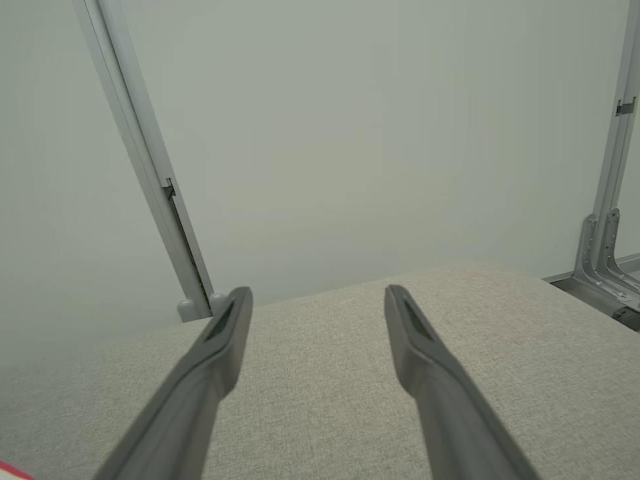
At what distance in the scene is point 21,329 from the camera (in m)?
0.67

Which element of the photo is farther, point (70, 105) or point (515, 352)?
point (70, 105)

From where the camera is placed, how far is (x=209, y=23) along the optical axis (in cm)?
56.6

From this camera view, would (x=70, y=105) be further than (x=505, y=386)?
Yes

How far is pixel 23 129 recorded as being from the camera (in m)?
0.56

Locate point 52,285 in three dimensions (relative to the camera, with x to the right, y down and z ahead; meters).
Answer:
(-0.557, 0.093, 0.655)

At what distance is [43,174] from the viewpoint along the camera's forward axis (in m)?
0.59

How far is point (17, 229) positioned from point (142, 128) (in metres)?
0.32

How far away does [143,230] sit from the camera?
0.66 m

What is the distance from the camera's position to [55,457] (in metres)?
0.22

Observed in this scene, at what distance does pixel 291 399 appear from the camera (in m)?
0.25

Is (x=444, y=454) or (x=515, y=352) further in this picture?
(x=515, y=352)

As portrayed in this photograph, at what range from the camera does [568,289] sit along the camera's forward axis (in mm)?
906

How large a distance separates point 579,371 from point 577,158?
0.73 m

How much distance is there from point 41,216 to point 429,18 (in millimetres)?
813

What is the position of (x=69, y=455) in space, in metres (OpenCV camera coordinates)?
(-0.188, 0.161, 0.223)

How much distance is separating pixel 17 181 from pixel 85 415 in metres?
0.54

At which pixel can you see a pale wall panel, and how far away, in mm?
[353,133], 670 mm
